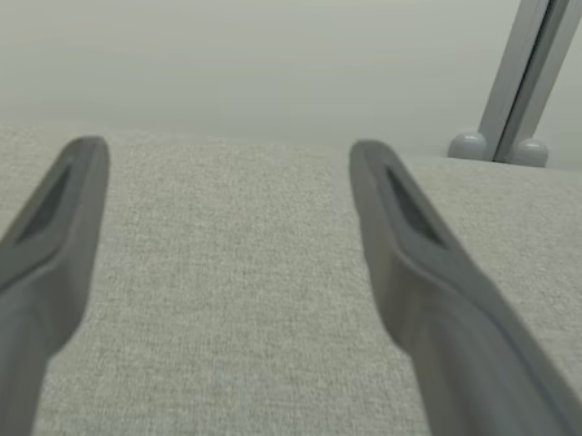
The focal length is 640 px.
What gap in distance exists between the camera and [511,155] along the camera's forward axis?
2.457 feet

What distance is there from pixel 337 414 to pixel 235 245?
99 mm

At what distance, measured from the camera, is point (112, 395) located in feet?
0.764

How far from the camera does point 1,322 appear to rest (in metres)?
0.071

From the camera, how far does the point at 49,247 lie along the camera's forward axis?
78mm

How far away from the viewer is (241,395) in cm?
24.1

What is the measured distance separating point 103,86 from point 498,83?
0.432 meters

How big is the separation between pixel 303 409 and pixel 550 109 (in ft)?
1.911

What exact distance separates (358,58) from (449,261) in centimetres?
61.1

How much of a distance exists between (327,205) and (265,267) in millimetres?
70

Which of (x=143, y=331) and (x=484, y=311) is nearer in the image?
(x=484, y=311)

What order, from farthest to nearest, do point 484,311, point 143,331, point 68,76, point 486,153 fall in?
1. point 486,153
2. point 68,76
3. point 143,331
4. point 484,311

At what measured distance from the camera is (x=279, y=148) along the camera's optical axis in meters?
0.411

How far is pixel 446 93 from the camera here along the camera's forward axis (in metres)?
0.694

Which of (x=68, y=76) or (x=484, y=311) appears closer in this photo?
(x=484, y=311)

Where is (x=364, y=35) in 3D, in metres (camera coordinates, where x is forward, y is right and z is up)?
(0.650, 0.078, 0.190)

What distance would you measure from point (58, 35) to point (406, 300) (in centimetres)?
64.4

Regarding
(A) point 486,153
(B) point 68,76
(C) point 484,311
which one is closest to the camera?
(C) point 484,311

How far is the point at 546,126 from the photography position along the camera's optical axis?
72.6 centimetres

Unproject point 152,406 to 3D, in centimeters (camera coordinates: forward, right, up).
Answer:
(23.2, -4.9, -6.6)

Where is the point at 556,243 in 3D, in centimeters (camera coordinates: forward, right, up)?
(35.3, 14.1, -1.3)

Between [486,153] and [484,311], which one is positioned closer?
[484,311]

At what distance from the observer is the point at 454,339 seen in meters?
0.074
